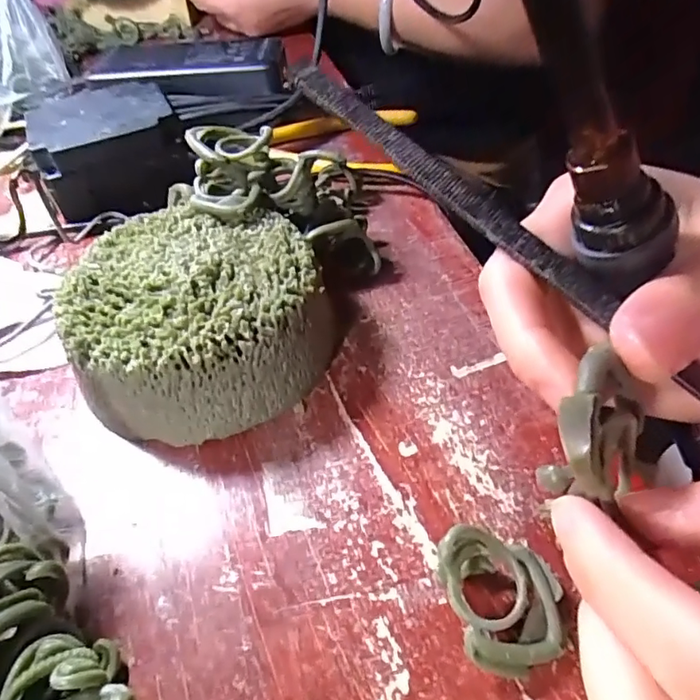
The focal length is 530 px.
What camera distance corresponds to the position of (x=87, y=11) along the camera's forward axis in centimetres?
54.5

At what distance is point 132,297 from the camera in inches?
7.95

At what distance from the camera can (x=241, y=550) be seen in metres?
0.176

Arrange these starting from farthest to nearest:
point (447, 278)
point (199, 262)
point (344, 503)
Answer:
point (447, 278)
point (199, 262)
point (344, 503)

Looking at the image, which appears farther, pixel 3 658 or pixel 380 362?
pixel 380 362

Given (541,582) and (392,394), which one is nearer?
(541,582)

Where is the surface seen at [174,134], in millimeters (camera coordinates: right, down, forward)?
(-99, -122, 301)

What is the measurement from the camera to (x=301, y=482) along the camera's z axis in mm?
191

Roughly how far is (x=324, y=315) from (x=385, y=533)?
10.1 cm

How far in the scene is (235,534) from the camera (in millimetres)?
180

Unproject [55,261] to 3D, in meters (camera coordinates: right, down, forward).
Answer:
(-0.164, -0.049, 0.297)

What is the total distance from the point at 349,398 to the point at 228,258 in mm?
74

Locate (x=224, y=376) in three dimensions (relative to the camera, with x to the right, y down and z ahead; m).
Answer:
(-0.045, 0.009, 0.189)

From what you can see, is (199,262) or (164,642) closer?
(164,642)

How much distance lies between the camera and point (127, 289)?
0.204 m

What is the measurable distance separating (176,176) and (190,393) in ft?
0.574

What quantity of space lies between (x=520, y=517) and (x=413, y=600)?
1.78 inches

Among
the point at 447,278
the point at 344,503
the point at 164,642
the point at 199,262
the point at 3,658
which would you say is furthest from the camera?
the point at 447,278

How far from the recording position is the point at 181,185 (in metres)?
0.286

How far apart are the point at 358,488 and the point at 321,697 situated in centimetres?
6.3

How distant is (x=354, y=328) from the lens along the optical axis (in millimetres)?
241

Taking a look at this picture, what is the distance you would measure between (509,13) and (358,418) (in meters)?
0.389

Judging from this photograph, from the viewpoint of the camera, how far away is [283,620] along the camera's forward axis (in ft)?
0.526
